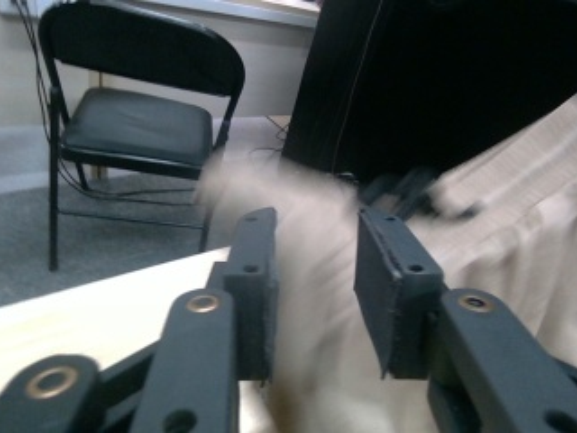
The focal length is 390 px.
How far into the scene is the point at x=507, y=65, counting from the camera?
1.25 m
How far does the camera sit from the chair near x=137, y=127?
1.10 m
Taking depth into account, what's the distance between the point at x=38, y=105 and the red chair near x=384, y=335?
I can't find the red chair in this picture.
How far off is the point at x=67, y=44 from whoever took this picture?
0.82 m
